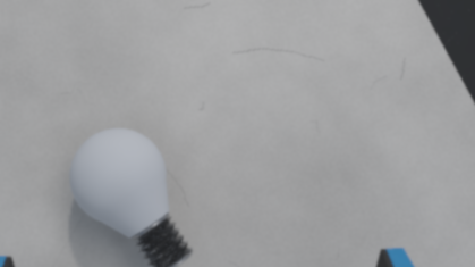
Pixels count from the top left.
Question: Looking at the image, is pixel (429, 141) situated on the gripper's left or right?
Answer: right

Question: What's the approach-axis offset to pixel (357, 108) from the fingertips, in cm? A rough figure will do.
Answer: 5 cm

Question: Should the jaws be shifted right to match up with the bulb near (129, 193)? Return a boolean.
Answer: false

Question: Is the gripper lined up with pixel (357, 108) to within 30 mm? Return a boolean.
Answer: false

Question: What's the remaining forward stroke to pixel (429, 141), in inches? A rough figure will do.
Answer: 2 in

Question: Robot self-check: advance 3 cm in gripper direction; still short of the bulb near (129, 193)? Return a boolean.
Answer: false

